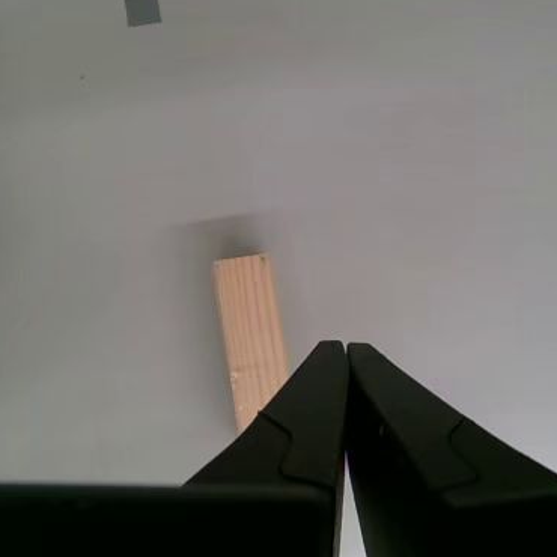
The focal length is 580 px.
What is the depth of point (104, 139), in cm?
42.2
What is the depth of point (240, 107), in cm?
43.0
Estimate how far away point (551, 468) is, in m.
0.414
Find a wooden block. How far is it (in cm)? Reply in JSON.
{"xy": [258, 363], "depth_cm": 34.9}
